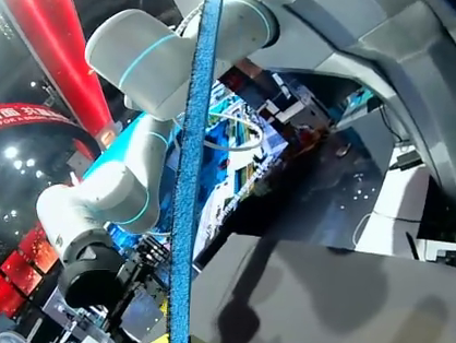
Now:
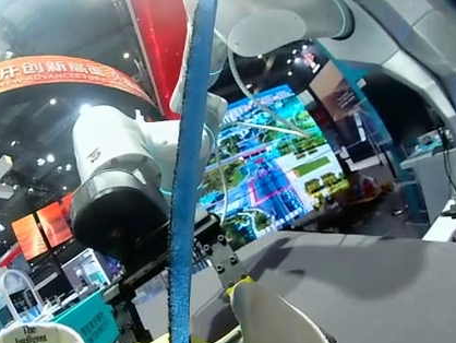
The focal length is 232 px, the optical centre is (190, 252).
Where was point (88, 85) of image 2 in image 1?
[6, 129]
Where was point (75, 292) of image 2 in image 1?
[67, 330]
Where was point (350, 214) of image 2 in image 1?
[296, 166]
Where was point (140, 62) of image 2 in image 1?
[48, 87]
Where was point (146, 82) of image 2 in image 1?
[59, 102]
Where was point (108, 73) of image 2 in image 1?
[21, 110]
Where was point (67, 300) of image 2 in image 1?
[62, 341]
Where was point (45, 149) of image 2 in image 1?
out of view
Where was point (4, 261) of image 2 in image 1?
out of view
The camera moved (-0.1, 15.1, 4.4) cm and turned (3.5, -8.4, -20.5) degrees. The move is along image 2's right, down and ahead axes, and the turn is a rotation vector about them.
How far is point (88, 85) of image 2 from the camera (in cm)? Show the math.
Match in image 1: (6, 129)
Lens distortion: too large to triangulate
Depth ~ 331.3 cm
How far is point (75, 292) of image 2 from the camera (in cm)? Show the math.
Match in image 1: (67, 330)
Lens distortion: too large to triangulate
Depth ~ 569.0 cm
